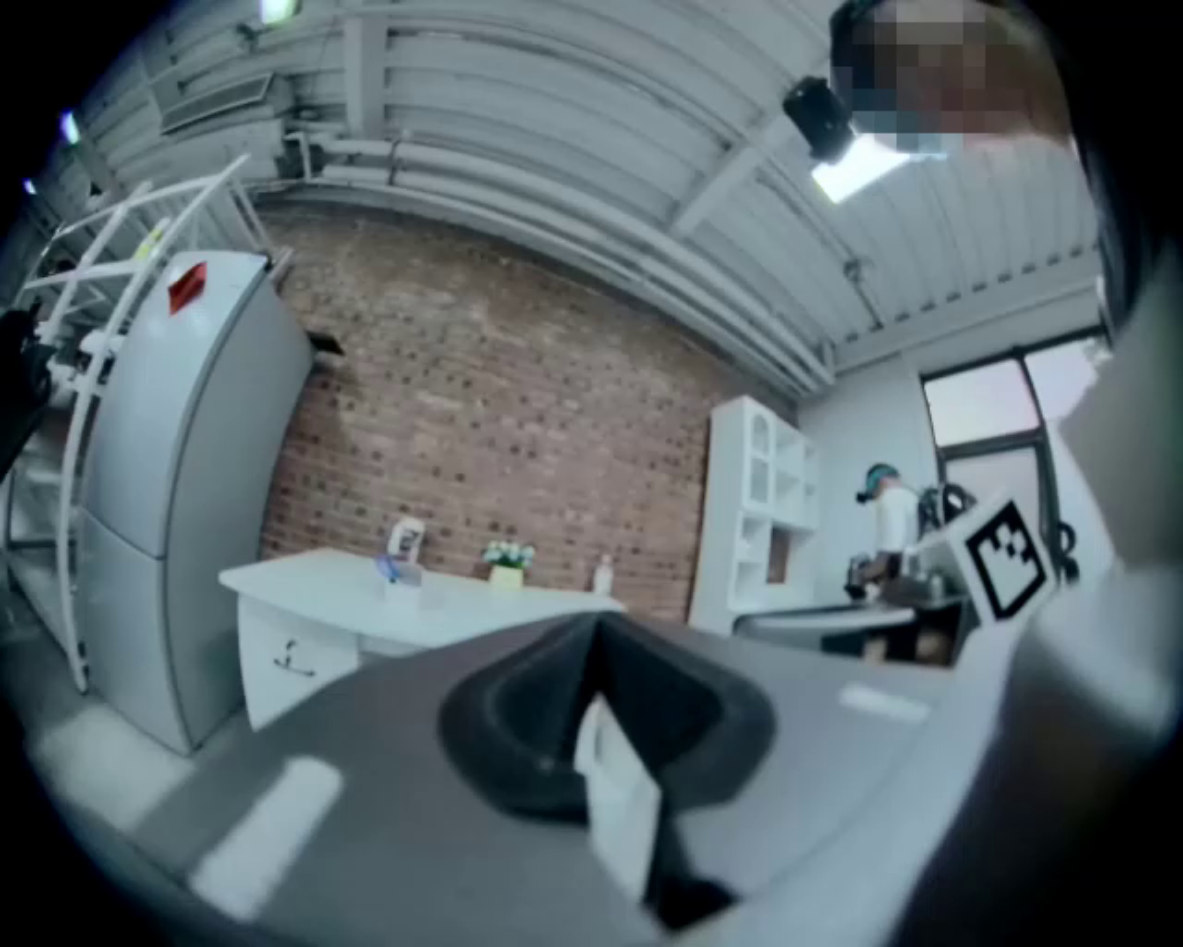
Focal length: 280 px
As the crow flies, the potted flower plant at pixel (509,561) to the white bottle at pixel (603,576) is 42 cm.
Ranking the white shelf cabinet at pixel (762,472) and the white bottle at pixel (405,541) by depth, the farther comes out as the white shelf cabinet.
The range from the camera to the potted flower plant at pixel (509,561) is 102 cm.
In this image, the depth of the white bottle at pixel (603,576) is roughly 118 cm.
